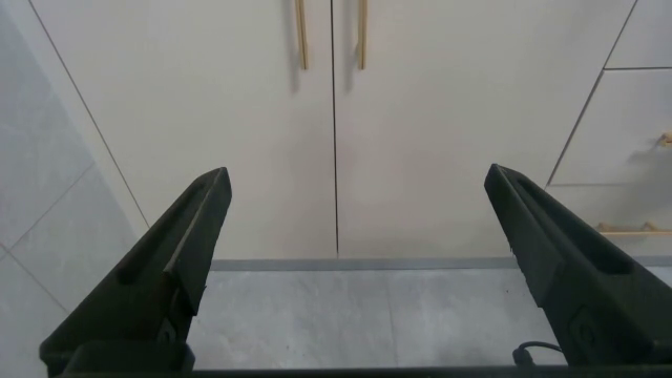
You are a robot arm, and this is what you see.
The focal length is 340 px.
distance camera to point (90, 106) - 55.4 centimetres
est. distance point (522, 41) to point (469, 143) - 17.4 centimetres
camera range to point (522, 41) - 48.9 centimetres
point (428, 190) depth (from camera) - 67.0 centimetres
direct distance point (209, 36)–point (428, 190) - 45.9 centimetres
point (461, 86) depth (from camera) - 53.3 centimetres
